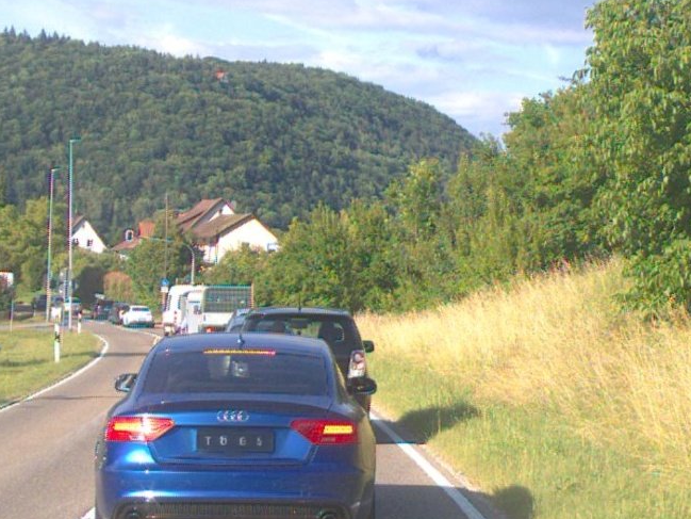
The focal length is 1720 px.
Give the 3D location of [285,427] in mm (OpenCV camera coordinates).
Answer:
(-360, 970, 10390)

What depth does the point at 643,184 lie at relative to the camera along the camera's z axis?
28133mm

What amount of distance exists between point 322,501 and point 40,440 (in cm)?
1099

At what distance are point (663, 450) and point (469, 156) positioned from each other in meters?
41.5

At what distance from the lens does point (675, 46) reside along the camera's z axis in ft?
95.6

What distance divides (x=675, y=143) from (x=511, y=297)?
46.4 ft

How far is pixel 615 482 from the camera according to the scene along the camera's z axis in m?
14.1

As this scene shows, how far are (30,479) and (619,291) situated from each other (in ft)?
72.5

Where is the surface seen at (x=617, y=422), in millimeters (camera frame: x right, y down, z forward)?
(3210, 1834, 20122)

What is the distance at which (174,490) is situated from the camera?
10263mm

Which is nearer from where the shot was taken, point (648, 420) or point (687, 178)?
point (648, 420)

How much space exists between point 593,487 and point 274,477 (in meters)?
4.28

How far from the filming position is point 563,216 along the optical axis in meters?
57.6

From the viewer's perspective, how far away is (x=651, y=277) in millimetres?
28857

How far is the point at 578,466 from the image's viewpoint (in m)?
15.2

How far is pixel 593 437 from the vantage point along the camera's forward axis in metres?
17.3

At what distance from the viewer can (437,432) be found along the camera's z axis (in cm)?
2197

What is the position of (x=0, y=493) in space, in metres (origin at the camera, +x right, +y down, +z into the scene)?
(-2.92, 1.90, 14.67)

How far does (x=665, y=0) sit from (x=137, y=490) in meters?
20.2
